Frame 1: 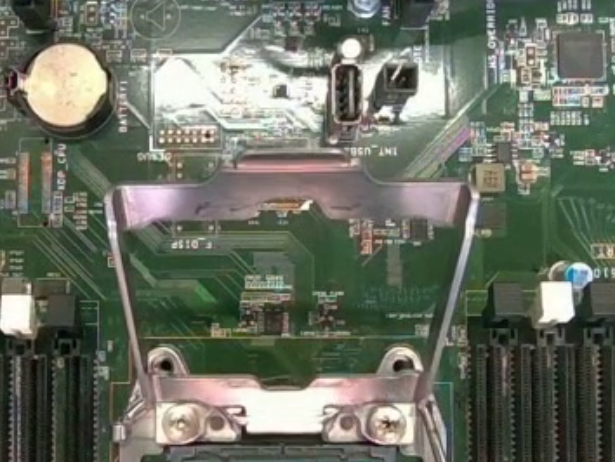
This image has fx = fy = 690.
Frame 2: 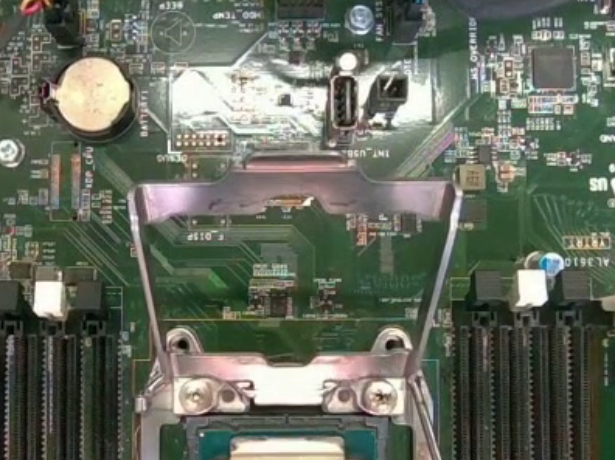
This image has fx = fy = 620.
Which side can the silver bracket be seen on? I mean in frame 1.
left
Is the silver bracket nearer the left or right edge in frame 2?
left
